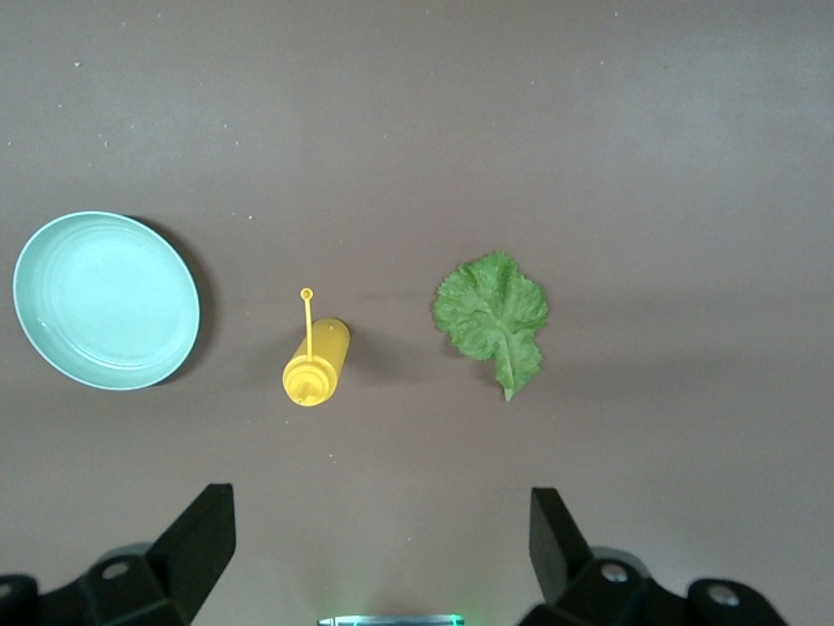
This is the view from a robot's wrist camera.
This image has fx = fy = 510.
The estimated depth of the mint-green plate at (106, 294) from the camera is 55.9 cm.
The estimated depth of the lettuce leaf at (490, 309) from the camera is 56.0 cm.
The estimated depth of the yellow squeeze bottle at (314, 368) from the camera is 43.3 cm.
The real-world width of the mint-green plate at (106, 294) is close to 19.9 cm.
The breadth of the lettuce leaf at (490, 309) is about 14.1 cm.
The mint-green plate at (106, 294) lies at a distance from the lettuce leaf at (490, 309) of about 42.9 cm.
